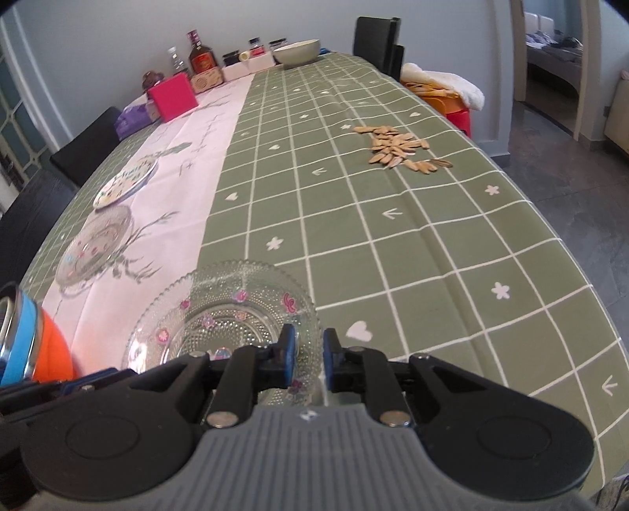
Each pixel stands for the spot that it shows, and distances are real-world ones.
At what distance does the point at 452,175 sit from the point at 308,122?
246 mm

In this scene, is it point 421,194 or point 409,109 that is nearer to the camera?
point 421,194

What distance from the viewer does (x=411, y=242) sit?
0.207 metres

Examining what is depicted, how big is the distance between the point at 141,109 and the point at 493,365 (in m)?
1.045

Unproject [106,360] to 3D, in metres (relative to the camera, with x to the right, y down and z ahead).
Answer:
(-0.175, 0.083, 0.199)

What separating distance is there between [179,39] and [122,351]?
3.769ft

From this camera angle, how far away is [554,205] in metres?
1.093

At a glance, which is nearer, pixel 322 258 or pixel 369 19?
pixel 322 258

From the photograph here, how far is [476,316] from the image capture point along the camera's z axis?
156 millimetres

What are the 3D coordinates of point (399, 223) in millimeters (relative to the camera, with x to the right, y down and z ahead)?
(70, -32, 222)

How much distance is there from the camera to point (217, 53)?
0.863 m

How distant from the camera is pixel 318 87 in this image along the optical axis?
52.6 cm

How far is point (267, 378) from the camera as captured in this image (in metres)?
0.091

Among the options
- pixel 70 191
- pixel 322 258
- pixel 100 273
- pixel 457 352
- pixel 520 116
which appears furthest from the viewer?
pixel 520 116

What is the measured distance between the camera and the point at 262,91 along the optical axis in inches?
24.70

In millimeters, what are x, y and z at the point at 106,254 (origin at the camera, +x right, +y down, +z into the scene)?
(-257, -13, 308)

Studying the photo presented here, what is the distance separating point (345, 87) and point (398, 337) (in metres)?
0.502

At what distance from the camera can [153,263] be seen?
0.875 ft

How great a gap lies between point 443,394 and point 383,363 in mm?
26

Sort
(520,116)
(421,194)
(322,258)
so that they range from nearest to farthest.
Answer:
(322,258) < (421,194) < (520,116)

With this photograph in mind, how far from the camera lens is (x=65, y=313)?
258 millimetres

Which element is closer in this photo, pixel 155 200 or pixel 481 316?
pixel 481 316

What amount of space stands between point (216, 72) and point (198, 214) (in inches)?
34.78
